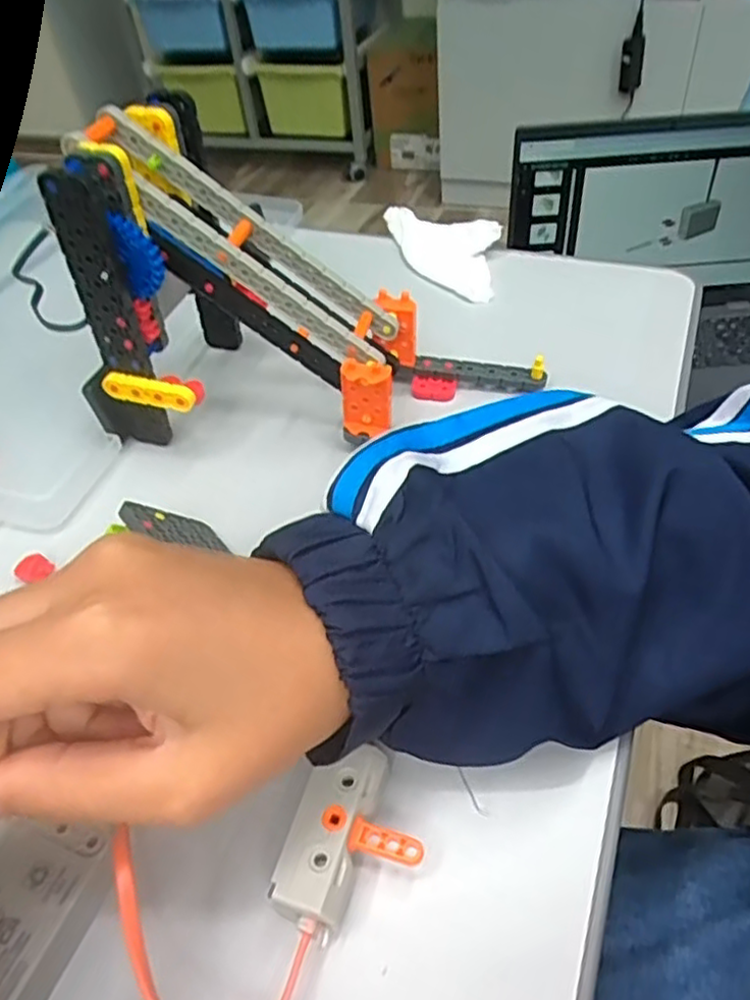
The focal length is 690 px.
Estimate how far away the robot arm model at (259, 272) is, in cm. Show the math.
Opposite edges: (114, 106), (507, 393)
True size ≈ 24.2 cm
Size in pixels = √((507 − 114)² + (393 − 106)²) = 487 px
Distance = focal length × true size / size in pixels = 690 × 24.2 / 487 = 34.3 cm
